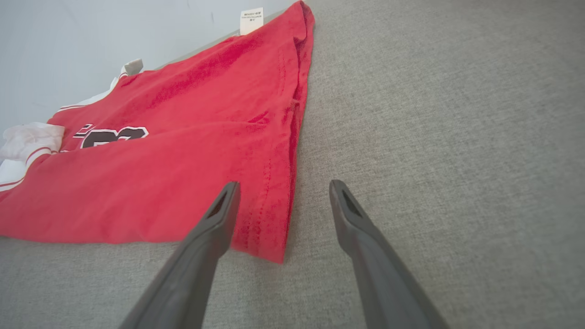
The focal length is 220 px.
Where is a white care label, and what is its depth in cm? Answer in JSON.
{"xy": [252, 16], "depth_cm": 23.9}
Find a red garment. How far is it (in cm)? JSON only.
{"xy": [206, 113], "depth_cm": 19.3}
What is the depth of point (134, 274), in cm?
13.6
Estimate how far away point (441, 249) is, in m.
0.095
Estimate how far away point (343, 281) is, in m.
0.101
